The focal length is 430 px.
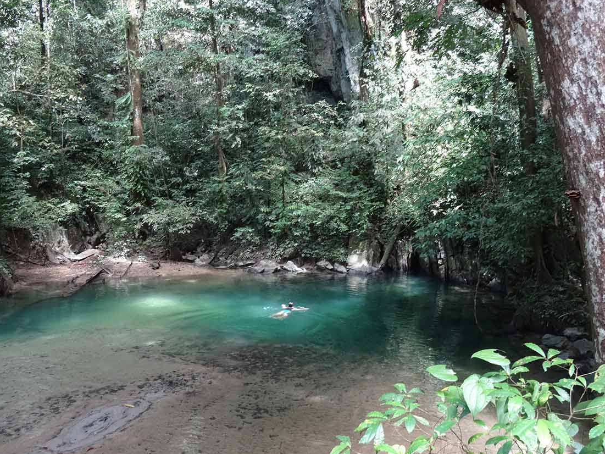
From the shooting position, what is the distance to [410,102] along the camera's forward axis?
12622 millimetres

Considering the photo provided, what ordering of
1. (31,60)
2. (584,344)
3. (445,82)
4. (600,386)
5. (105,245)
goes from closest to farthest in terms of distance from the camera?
(600,386) < (584,344) < (445,82) < (31,60) < (105,245)

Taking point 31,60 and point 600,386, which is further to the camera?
point 31,60

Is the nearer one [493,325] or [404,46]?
[493,325]

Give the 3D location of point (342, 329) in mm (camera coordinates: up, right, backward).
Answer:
(-2018, 787, -8256)

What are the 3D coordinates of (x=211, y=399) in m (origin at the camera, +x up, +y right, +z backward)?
(-2.04, -1.07, -4.92)

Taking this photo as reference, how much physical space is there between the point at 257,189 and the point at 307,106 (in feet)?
12.3

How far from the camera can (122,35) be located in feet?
58.8

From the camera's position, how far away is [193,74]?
1802 cm

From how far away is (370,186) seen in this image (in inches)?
632

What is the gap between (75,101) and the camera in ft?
54.8

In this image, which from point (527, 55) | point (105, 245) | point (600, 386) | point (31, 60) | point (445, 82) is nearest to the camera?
point (600, 386)

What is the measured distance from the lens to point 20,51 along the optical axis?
1329 centimetres

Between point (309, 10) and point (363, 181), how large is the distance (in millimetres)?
8092

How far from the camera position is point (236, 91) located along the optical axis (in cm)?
1890

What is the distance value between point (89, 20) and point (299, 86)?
339 inches

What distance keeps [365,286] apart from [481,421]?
37.6 ft

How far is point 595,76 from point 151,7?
18061mm

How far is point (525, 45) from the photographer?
286 inches

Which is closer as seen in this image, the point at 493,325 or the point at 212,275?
the point at 493,325

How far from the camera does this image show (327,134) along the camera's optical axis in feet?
54.6

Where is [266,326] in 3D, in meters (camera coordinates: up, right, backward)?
(-2.01, -0.73, -8.50)

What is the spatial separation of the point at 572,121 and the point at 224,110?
1536 cm
